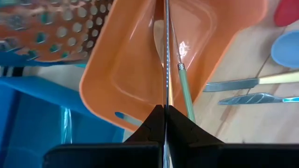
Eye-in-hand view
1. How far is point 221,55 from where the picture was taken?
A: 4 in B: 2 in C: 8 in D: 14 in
C
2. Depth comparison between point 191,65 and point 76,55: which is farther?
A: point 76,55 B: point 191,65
B
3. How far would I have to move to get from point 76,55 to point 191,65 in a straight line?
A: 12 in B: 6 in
B
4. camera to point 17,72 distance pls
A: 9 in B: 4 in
A
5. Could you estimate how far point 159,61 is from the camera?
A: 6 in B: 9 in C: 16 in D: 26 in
B
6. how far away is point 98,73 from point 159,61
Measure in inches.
4 in.
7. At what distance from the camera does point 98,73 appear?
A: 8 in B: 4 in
A
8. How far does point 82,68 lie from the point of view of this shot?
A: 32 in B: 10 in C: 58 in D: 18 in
B
